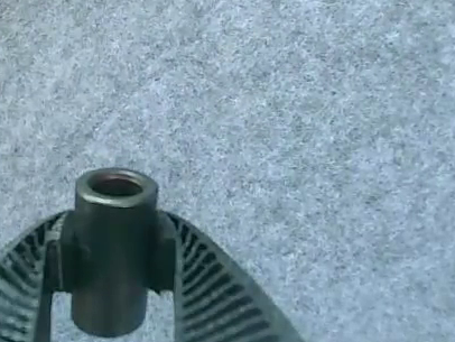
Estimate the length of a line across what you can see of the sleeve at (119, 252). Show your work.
Real size: about 2.3 cm
Endpoints: (59, 251), (157, 253)
Size in pixels = sqrt((157 - 59)^2 + (253 - 251)^2) = 98 px
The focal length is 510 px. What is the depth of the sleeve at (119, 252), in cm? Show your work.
Depth = focal length * real size / size in pixels = 510 * 2.3 / 98 = 12.0 cm
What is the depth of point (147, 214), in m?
0.117
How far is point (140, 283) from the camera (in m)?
0.121
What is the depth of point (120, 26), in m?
0.225
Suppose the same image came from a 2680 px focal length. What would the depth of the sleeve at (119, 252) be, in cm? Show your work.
Depth = focal length * real size / size in pixels = 2680 * 2.3 / 98 = 62.9 cm
